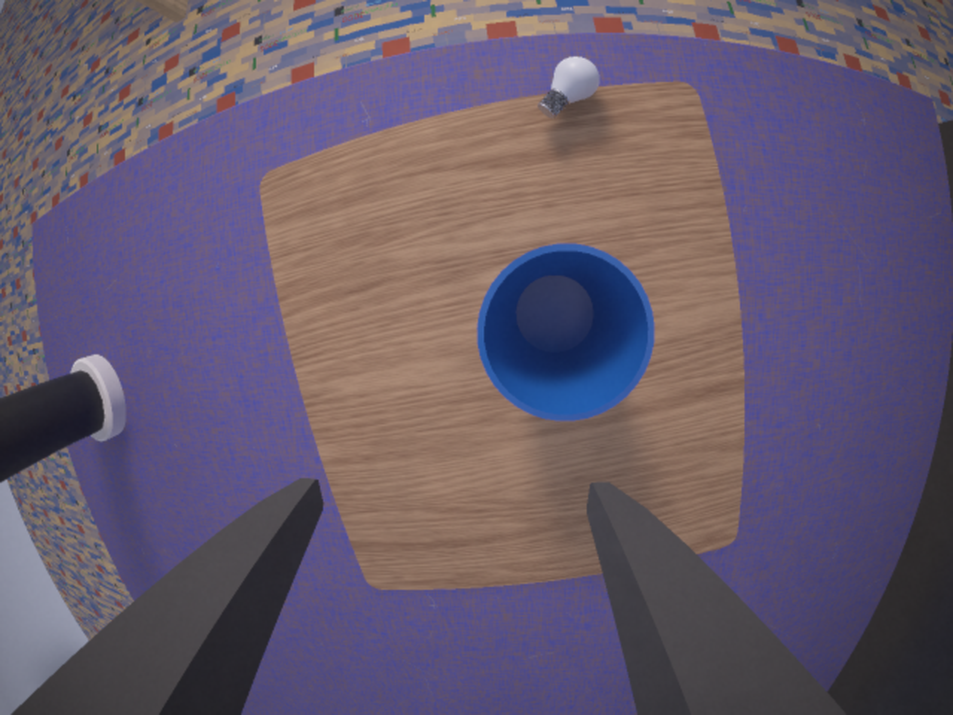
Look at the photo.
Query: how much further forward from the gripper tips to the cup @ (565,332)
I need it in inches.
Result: approx. 5.6 inches
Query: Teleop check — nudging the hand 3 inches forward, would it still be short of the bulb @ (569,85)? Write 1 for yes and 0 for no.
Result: 1
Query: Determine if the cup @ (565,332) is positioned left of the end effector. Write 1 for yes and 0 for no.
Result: 0
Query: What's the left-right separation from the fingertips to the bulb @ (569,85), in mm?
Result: right: 59 millimeters
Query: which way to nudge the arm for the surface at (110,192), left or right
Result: left
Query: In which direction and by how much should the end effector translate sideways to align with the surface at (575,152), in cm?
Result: right: 6.6 centimeters
